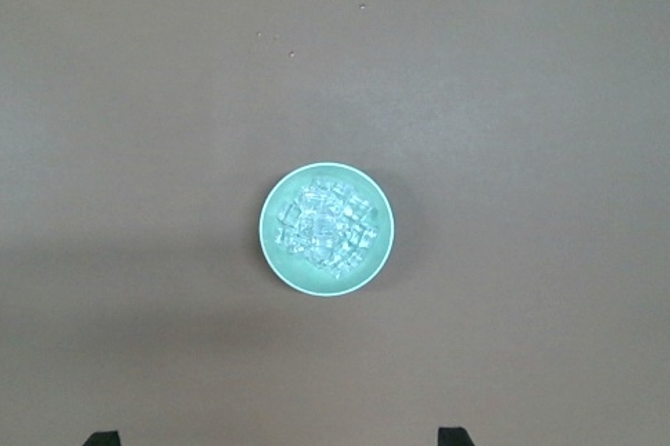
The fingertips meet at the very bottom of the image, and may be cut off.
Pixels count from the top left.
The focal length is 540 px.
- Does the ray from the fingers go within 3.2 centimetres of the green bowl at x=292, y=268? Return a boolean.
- True
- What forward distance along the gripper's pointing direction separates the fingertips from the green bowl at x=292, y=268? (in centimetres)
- Approx. 40 centimetres
